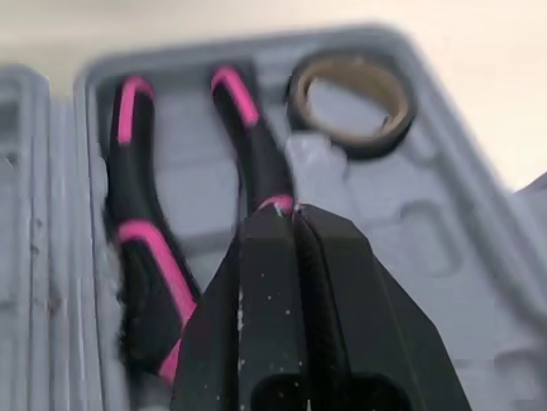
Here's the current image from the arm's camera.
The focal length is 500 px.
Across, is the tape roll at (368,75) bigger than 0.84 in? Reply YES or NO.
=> YES
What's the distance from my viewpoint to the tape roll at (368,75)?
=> 7.0 in
